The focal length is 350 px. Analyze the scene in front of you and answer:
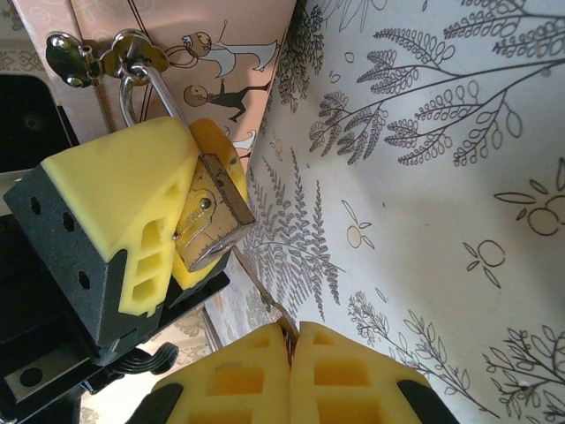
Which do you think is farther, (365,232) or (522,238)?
(365,232)

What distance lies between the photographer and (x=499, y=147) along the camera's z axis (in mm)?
65

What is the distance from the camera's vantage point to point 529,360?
0.065m

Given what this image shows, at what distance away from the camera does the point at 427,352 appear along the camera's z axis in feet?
0.302

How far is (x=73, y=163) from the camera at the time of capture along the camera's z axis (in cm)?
9.3

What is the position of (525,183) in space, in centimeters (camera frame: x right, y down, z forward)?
(4.4, -0.5, 6.2)

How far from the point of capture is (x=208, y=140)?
0.107 m

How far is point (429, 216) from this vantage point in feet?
0.279

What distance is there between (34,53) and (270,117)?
0.596m

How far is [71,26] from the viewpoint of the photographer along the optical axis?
107 mm

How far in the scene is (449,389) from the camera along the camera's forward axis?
0.086 metres

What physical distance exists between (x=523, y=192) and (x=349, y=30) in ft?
0.236

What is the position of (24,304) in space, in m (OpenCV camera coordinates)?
(-0.091, 0.032, 0.118)

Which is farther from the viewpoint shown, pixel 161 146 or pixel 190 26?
pixel 190 26

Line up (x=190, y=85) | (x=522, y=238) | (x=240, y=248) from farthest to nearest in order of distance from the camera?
(x=240, y=248) > (x=190, y=85) > (x=522, y=238)

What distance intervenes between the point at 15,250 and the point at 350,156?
0.123 meters

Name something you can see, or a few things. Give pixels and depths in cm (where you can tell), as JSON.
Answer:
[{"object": "padlock", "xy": [213, 216], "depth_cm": 9.9}, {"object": "pink tin", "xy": [177, 26], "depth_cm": 11.7}, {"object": "hasp", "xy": [116, 49], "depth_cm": 11.3}, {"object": "key", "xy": [260, 292]}]

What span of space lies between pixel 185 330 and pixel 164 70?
65.0cm
